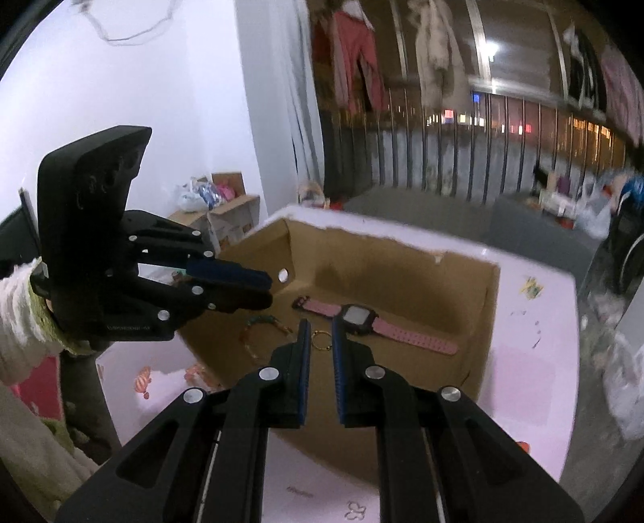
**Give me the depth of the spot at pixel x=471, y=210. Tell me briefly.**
The z-distance from the camera to the spot at pixel x=471, y=210 is 168.9 cm.

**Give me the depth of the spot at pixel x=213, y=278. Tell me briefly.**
The z-distance from the camera to the spot at pixel x=213, y=278 is 13.5 cm.

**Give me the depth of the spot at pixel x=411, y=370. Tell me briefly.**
The z-distance from the camera to the spot at pixel x=411, y=370 is 23.8 cm.

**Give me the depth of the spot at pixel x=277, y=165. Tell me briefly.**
The z-distance from the camera to the spot at pixel x=277, y=165 is 131.3 cm.

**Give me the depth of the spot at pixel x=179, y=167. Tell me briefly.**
The z-distance from the camera to the spot at pixel x=179, y=167 is 133.9 cm.

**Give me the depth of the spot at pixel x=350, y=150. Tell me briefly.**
The z-distance from the camera to the spot at pixel x=350, y=150 is 230.8 cm.

